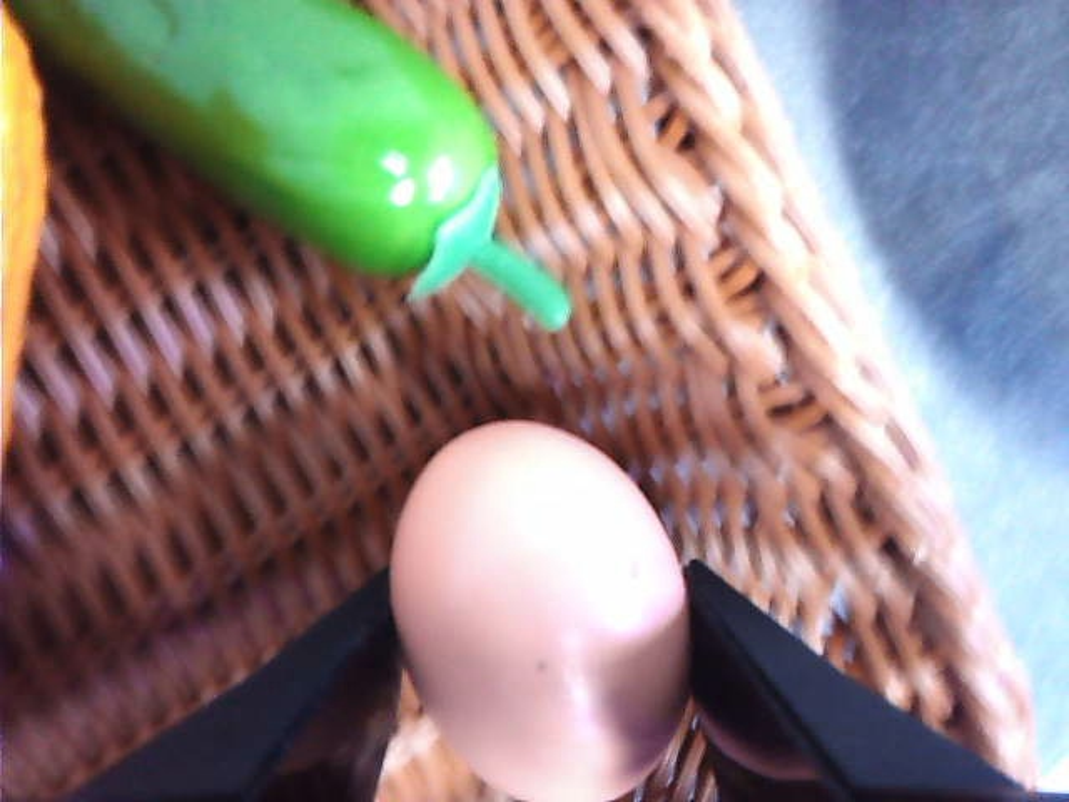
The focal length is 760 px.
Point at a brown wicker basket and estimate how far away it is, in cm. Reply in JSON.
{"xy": [236, 401], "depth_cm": 12.6}
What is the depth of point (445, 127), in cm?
10.2
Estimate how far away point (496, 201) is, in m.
0.111
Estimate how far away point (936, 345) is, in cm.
19.3
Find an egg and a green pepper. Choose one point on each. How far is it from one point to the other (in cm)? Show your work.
Egg: at (540, 597), depth: about 9.4 cm
Green pepper: at (294, 101), depth: about 9.7 cm
Difference across the image: about 7.0 cm
Depth difference = 9.7 - 9.4 = 0.3 cm
Straight-line distance = sqrt(difference across the image^2 + depth difference^2) = sqrt(7.0^2 + 0.3^2) = 7.0 cm
